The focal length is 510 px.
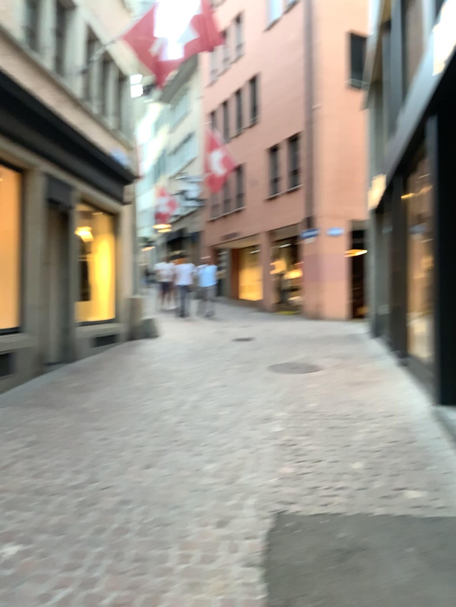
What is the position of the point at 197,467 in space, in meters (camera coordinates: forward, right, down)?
(3.45, -0.20, 1.15)

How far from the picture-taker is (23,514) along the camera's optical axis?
9.28 feet

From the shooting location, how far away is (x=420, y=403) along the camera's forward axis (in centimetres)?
480

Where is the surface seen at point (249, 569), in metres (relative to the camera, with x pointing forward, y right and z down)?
(2.25, 0.10, 1.20)

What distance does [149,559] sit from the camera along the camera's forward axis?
2338 mm

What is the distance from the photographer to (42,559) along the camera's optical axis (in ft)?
7.79

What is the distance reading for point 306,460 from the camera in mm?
3551

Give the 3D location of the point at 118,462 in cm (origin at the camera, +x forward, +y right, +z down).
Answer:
(356, -76, 116)

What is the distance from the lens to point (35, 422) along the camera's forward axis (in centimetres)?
451

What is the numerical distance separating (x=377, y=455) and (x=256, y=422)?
1194 millimetres

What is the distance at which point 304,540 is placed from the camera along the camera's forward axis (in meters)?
2.49

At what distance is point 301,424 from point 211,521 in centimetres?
184

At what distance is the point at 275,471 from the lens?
3354 millimetres

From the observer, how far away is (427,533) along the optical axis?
2.54m

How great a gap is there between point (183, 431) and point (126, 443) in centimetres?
51
